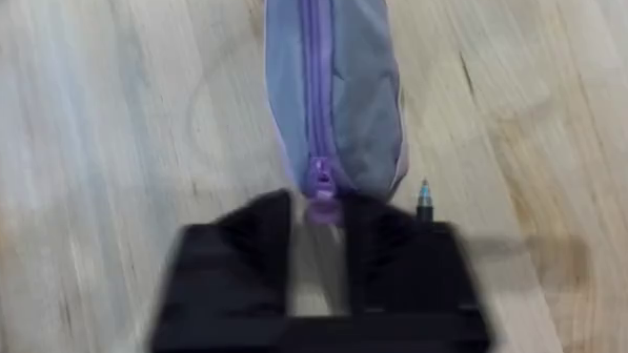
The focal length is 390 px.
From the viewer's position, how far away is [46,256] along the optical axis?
0.308m

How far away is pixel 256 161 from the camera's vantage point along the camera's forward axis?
0.284 metres

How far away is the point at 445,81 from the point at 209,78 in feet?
0.570

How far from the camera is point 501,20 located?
0.858 feet

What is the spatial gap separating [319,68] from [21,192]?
278mm

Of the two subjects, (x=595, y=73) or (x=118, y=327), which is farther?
(x=118, y=327)

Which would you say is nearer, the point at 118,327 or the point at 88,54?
the point at 118,327

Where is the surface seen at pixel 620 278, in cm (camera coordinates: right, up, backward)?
(18.8, -6.3, -23.6)

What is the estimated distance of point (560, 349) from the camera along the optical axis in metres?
0.238

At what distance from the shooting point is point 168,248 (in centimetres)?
29.0

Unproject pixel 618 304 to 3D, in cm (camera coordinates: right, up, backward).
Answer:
(18.6, -7.8, -23.5)

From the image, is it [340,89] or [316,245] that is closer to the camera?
[340,89]

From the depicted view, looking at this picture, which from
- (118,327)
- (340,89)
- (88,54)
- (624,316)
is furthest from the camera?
(88,54)

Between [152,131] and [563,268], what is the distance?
304 millimetres

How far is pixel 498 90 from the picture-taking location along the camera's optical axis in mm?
258

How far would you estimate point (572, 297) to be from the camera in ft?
0.786

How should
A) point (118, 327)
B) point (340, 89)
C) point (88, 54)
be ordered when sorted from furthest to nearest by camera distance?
point (88, 54)
point (118, 327)
point (340, 89)

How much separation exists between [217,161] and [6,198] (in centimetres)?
18.6

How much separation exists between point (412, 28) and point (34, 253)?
1.119 feet

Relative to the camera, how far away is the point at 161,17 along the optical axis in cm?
30.8

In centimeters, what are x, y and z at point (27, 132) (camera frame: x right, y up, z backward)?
(-23.8, 3.6, -32.0)

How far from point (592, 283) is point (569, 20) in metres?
0.171

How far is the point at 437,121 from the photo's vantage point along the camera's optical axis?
10.36 inches
